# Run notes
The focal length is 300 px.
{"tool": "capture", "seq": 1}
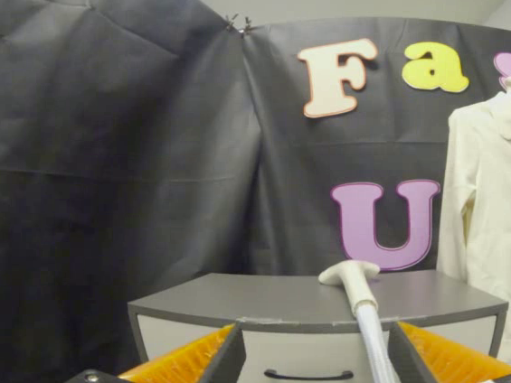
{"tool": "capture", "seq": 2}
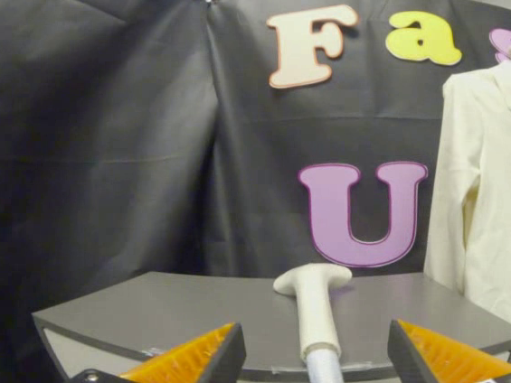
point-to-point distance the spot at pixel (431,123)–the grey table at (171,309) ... 72.5 cm
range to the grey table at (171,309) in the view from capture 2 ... 33.8 cm
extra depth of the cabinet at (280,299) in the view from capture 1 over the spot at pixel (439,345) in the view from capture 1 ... 32.3 cm
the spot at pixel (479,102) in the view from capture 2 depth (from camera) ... 33.0 cm
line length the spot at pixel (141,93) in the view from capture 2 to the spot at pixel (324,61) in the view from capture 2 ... 49.0 cm
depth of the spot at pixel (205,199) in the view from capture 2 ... 72.1 cm
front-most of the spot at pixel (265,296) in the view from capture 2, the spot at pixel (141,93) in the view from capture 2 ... The spot at pixel (265,296) in the view from capture 2
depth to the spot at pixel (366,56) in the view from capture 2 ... 71.0 cm
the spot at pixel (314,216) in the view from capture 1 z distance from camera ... 87.5 cm
